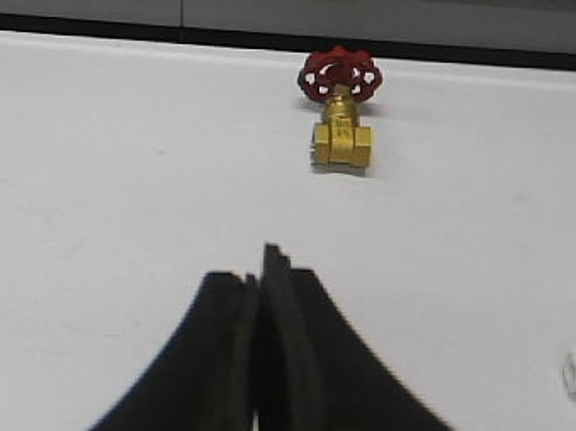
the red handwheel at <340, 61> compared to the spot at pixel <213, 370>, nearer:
the spot at pixel <213, 370>
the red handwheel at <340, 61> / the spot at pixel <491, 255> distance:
0.146 m
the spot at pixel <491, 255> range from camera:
0.458 m
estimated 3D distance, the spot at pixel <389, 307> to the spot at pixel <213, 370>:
0.340 m
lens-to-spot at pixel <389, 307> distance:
0.427 m
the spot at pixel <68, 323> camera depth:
0.402 m
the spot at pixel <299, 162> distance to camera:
0.499 m
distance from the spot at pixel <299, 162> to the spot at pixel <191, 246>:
0.094 m
